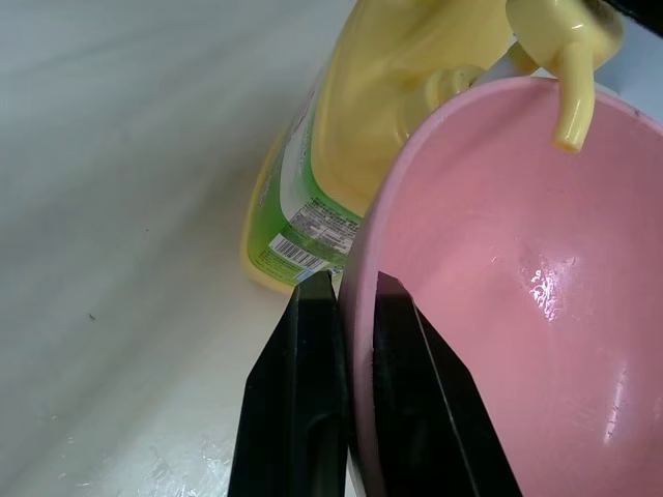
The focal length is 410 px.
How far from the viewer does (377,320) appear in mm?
69

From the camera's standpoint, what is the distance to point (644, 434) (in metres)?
0.146

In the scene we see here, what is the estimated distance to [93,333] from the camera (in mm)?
242

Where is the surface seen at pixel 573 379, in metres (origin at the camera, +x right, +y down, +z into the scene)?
(0.092, 0.049, 0.150)

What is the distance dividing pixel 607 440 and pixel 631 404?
1.6cm

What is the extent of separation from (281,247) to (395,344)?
0.158 meters

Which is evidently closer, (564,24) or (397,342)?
(397,342)

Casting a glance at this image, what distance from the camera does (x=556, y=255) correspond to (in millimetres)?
148

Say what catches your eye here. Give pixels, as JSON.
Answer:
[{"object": "pump spout", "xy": [569, 93]}]

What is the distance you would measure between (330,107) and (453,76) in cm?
5.1

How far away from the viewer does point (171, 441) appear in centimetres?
23.6

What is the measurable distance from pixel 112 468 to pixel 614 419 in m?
0.241

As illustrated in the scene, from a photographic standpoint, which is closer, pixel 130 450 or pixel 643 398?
pixel 643 398

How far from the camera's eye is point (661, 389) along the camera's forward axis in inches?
5.73

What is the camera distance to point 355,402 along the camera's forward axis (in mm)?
63

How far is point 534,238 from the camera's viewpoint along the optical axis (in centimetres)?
14.6

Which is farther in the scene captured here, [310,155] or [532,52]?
[310,155]

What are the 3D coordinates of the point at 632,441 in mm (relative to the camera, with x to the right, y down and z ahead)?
(112, 70, 147)
